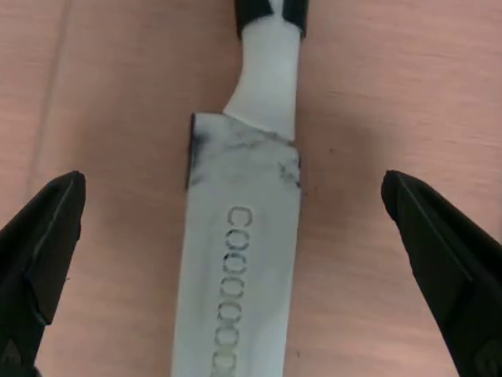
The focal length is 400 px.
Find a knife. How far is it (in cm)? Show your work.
Pixel: (245, 159)
Endpoints: (186, 182), (300, 191)
Apparent span = √((300 - 186)² + (191 - 182)²) = 114 px
Actual span ≈ 4.1 cm
Depth = focal length · actual span / apparent span = 400 · 4.1 / 114 = 14.4 cm
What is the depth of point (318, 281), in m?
0.170
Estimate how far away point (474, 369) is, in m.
0.084
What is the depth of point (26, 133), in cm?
18.1
